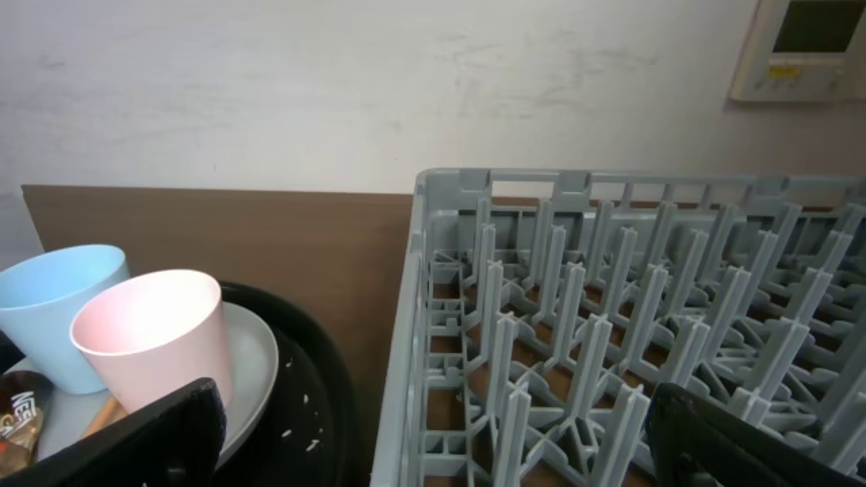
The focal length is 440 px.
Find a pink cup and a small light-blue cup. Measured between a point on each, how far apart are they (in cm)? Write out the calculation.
Pink cup: at (149, 329), depth ≈ 28.2 cm
Small light-blue cup: at (56, 282), depth ≈ 30.5 cm
Difference across the image ≈ 8.6 cm
Depth difference = 30.5 − 28.2 = 2.3 cm
Distance = √(difference across the image² + depth difference²) = √(8.6² + 2.3²) = 8.9 cm
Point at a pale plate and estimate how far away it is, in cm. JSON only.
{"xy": [253, 353], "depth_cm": 33.2}
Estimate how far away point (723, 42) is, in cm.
52.3
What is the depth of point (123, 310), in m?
0.270
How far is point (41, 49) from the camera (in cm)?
56.8
